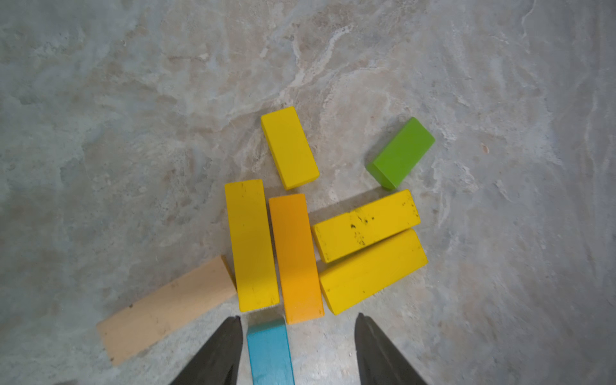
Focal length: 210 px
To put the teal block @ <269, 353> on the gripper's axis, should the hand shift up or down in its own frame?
down
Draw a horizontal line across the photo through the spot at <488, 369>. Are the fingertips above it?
yes
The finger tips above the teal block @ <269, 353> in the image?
yes
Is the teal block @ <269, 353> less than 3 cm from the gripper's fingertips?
no
